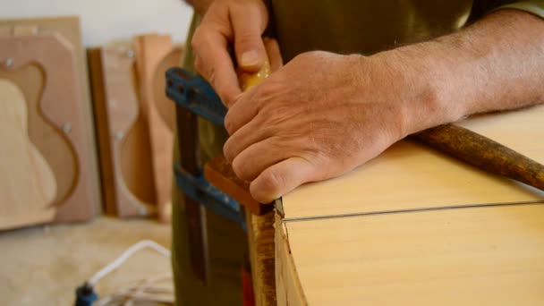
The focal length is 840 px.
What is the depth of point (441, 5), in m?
0.60
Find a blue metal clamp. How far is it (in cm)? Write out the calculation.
Location: (215, 114)
Edges: (186, 71), (218, 214)
Span in the image = √((218 - 186)² + (214 - 71)²) = 147 px
Actual span ≈ 11.0 cm
Depth = focal length × actual span / span in the image = 840 × 11.0 / 147 = 62.9 cm
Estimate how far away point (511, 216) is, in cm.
46.8
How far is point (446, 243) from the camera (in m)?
0.45
